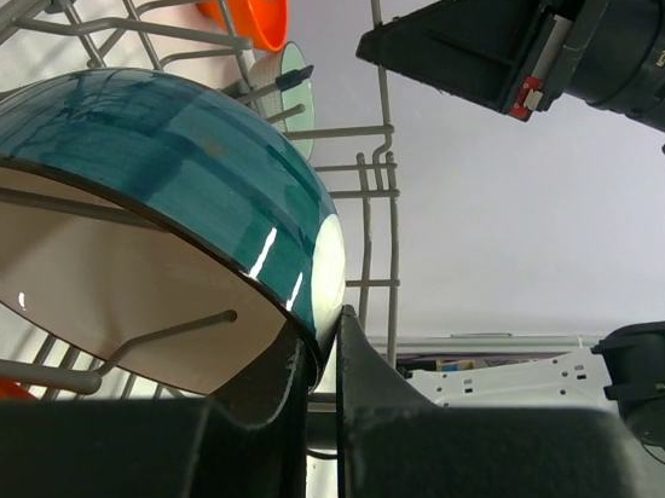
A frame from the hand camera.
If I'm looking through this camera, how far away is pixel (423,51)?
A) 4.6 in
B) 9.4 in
B

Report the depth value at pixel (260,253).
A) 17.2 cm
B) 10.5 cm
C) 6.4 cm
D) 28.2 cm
B

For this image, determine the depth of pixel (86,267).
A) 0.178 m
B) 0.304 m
A

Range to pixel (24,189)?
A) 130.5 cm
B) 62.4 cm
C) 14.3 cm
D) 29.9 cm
C

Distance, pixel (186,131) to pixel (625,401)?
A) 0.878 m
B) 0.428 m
B

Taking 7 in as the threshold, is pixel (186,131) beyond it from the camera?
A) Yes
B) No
B

